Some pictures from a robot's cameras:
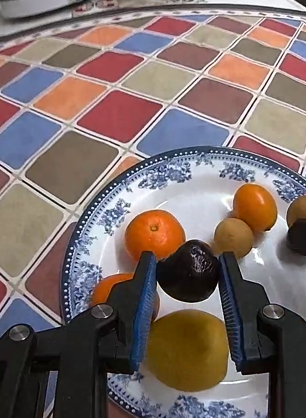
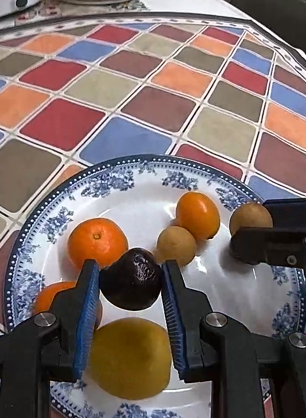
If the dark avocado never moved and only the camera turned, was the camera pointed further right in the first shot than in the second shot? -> No.
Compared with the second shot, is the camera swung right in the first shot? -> No.
